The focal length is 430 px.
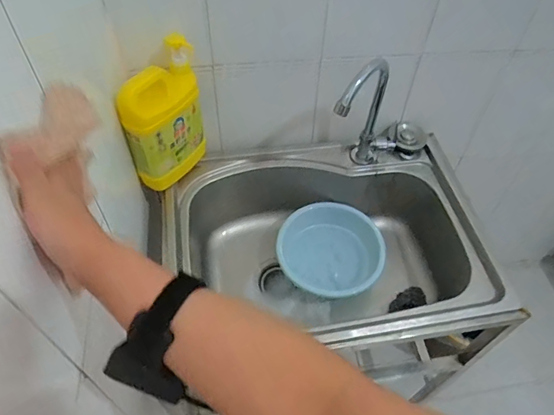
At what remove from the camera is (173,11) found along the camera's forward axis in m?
0.707

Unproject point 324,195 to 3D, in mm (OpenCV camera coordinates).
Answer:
(107, -26, 966)

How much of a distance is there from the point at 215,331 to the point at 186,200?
1.754 ft

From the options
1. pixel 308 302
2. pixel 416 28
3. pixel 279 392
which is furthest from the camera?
pixel 308 302

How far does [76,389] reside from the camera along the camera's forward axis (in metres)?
0.429

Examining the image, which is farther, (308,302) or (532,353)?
(532,353)

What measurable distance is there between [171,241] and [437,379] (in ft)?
2.311

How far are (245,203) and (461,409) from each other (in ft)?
3.578

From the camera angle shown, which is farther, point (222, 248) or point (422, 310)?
point (222, 248)

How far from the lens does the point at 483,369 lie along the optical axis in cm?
144.5

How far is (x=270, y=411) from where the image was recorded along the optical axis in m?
0.296

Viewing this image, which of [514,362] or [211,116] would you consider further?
[514,362]

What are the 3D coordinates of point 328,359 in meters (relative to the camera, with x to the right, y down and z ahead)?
(0.037, 0.108, 0.305)

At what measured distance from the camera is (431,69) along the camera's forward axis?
4.187ft

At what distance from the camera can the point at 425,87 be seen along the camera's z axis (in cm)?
135.5

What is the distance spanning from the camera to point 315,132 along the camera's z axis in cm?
93.5

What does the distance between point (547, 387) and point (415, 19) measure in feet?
4.250

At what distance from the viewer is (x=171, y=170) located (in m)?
0.804

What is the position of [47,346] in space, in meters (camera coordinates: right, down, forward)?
(-0.196, 0.119, 0.379)

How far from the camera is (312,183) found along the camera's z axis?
95.6cm

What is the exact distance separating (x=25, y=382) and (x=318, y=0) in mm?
663

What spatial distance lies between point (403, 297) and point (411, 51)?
1.633ft

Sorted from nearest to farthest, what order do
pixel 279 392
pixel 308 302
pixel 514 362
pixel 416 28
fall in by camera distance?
pixel 279 392, pixel 416 28, pixel 308 302, pixel 514 362
